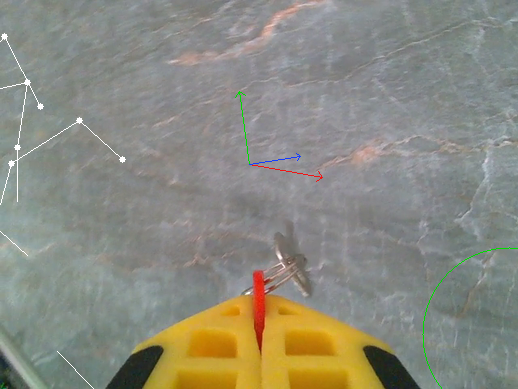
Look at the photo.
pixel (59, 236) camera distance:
0.355m.
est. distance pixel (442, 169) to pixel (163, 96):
0.222m.
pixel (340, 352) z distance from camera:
0.063m.
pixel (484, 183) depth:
0.161m.
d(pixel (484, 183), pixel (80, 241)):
0.358m.
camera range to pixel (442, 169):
0.170m.
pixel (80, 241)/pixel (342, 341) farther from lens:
Pixel (80, 241).
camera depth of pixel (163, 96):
0.273m.
